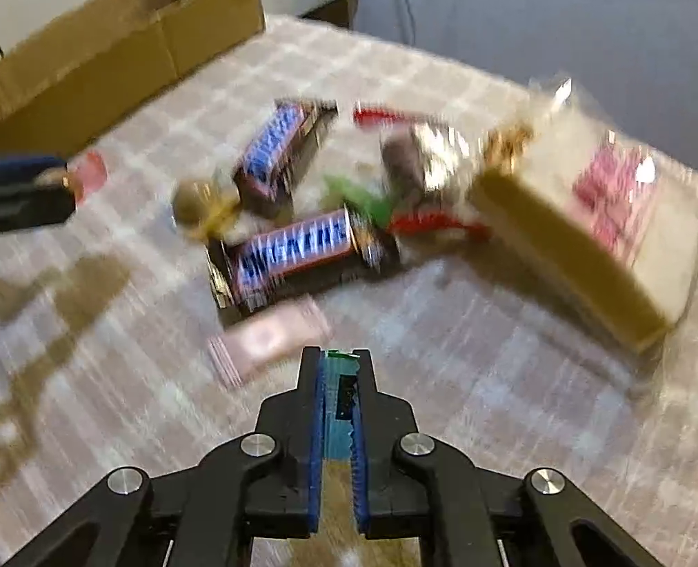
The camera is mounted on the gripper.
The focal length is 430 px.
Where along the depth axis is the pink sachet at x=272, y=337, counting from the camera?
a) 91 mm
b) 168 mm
b
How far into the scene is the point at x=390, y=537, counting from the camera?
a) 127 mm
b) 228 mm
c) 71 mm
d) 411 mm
c
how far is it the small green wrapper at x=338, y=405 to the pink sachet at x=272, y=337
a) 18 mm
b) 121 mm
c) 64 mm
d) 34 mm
c
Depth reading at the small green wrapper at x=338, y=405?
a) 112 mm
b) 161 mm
a
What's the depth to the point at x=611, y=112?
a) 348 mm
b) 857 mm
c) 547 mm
c
